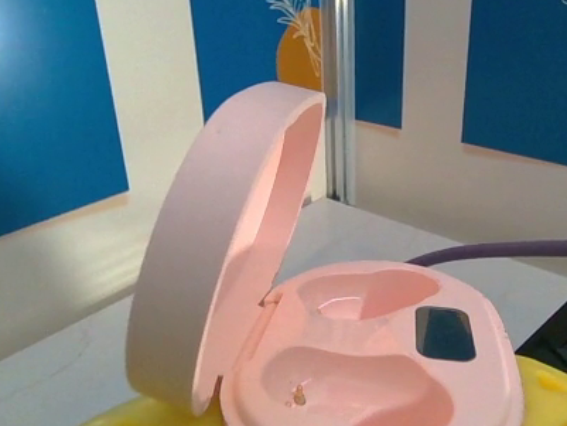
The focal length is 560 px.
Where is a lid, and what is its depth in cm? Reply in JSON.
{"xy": [226, 222], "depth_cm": 6.2}
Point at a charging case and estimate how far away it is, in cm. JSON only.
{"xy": [364, 380], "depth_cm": 7.4}
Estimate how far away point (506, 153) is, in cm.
83.1
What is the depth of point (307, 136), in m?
0.10
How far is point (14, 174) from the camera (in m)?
0.59
